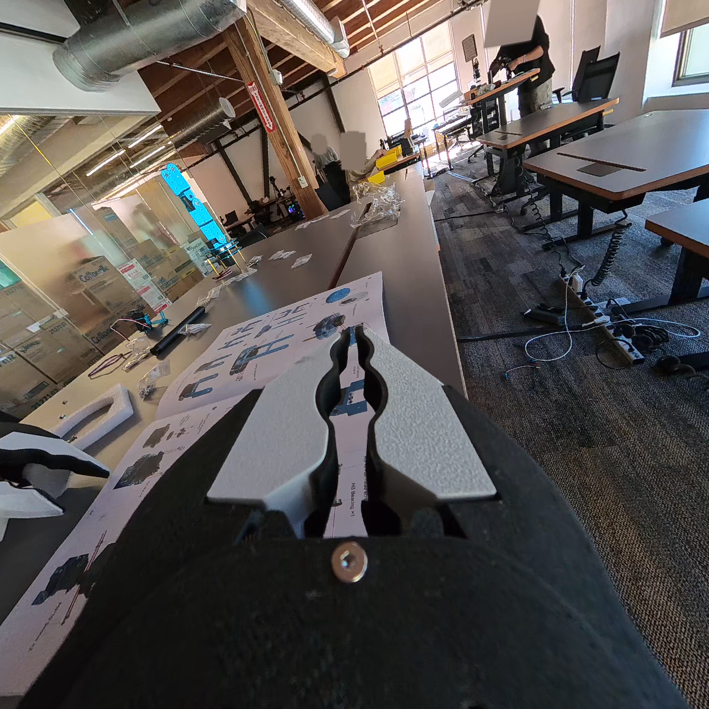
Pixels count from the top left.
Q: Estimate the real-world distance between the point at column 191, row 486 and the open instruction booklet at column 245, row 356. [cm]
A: 30.4
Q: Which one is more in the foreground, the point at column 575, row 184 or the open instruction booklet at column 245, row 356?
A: open instruction booklet at column 245, row 356
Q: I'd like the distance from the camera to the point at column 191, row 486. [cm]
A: 6.6
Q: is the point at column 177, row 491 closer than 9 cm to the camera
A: yep
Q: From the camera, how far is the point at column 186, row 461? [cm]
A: 7.2
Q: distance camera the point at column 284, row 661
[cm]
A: 4.0
